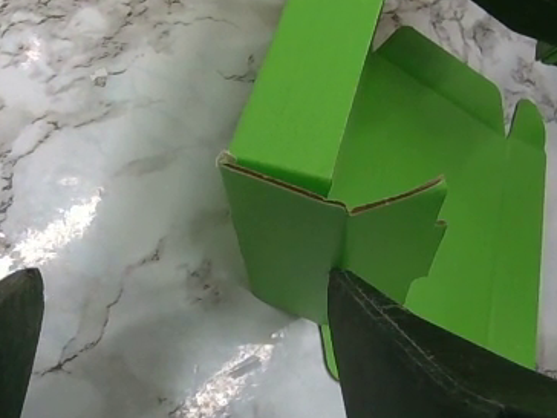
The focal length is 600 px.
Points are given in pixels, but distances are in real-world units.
distance from the spot at pixel <9, 92> to the spot at pixel <315, 158> is roughly 0.10 meters
Of the spot at pixel <315, 158> and the spot at pixel <140, 160>, nearest the camera position is the spot at pixel <315, 158>.
As the crow flies, the spot at pixel <459, 210> to the spot at pixel <533, 360> is 0.07 meters.
Measured from the camera, the spot at pixel <459, 210> is 0.26 meters away.
The 3D distance between the spot at pixel <140, 160> and the spot at pixel <188, 239> comes to 0.03 meters.
The z-distance from the camera to the spot at pixel <9, 92> is 0.17 meters.
